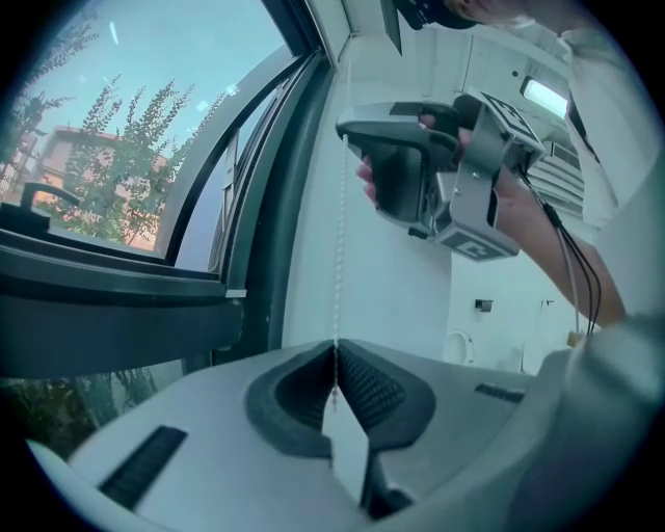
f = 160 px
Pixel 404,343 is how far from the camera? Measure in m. 0.181m.
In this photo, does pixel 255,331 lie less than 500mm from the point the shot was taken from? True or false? True.
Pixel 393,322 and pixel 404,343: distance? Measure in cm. 3.2cm.
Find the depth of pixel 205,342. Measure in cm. 15.1cm.
